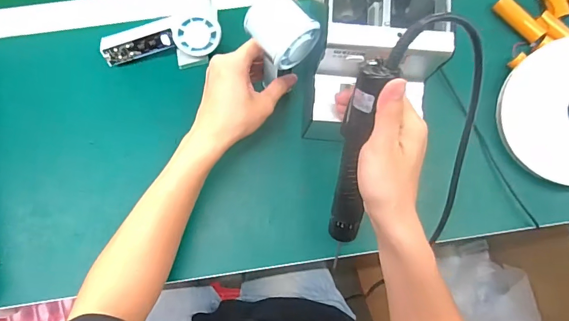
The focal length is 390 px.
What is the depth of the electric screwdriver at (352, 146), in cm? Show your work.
Edge pixels: (379, 60), (335, 241)
Actual size across the view ~ 18.2 cm
Size in pixels = sqrt((379 - 335)**2 + (241 - 60)**2) = 186 px
Depth = focal length * actual size / size in pixels = 390 * 18.2 / 186 = 38.2 cm
